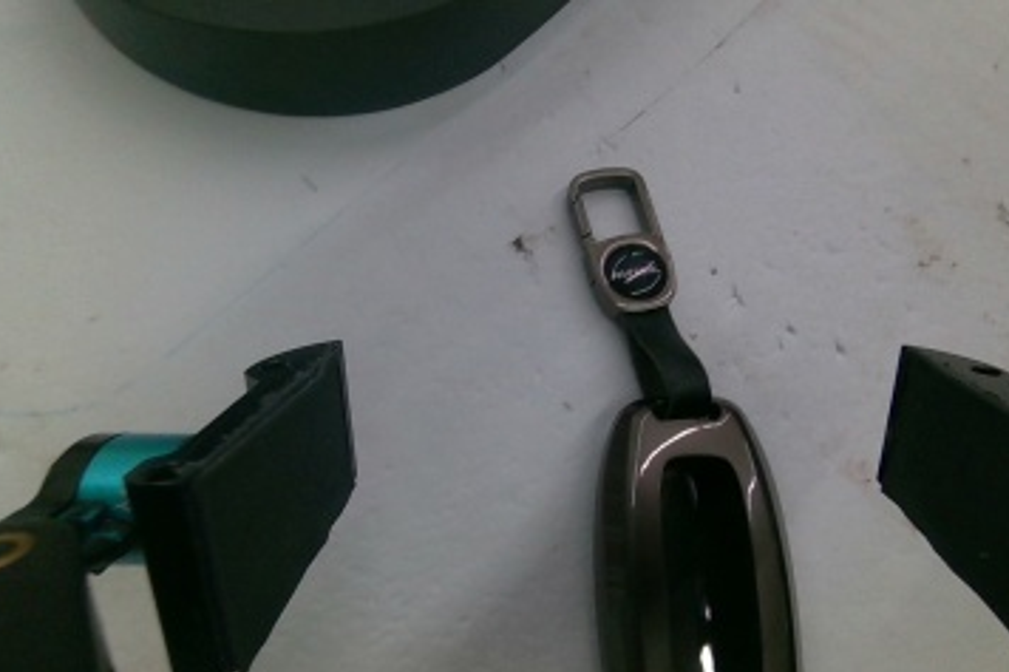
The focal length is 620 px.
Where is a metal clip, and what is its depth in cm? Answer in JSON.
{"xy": [633, 276], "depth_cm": 15.2}
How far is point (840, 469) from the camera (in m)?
0.15
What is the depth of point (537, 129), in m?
0.17
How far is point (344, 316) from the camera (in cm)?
15.1
